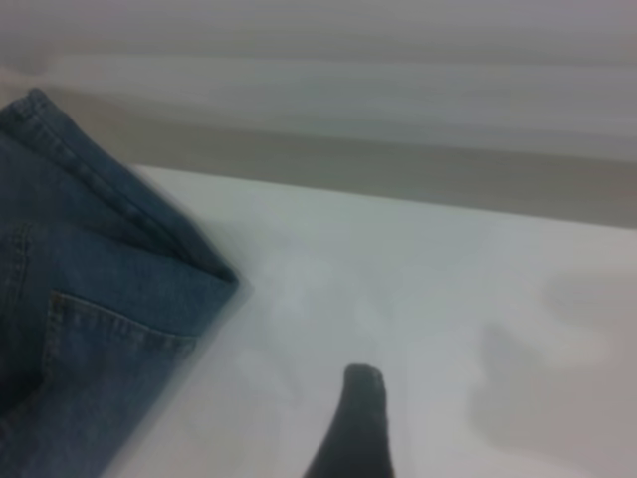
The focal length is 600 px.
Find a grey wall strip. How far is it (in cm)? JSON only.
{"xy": [398, 169], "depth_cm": 44.1}
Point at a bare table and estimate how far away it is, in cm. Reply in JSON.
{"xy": [418, 280], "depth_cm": 40.4}
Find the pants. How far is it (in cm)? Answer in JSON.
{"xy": [91, 349], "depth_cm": 43.9}
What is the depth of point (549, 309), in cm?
37.9
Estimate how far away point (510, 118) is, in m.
0.42
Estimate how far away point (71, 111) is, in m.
0.53
